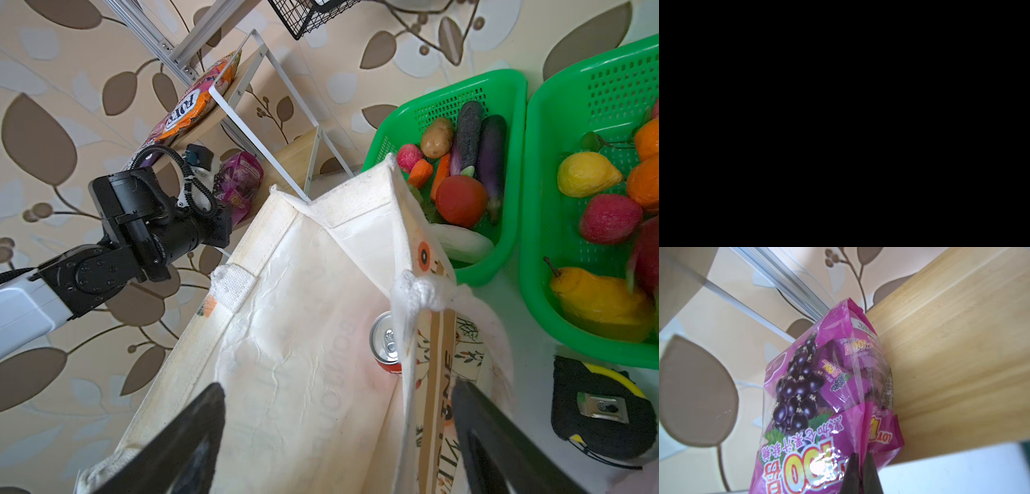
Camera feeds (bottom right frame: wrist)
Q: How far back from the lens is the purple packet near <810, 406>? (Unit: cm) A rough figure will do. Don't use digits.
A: ten centimetres
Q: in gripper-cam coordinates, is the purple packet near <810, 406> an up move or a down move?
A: up
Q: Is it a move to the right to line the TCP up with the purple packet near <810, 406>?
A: nope
